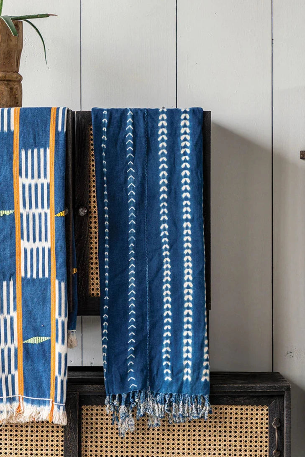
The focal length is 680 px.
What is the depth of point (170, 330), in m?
1.69
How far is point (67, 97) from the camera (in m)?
1.92
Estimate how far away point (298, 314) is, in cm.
191.3
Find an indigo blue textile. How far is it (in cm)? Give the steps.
Location: (151, 263)
Edge pixels: (147, 110), (158, 423)
Size in the image = sqrt((158 - 147)^2 + (423 - 110)^2) = 313 px
Real size: about 78.0 cm
Depth = focal length * real size / size in the image = 680 * 78.0 / 313 = 169.5 cm
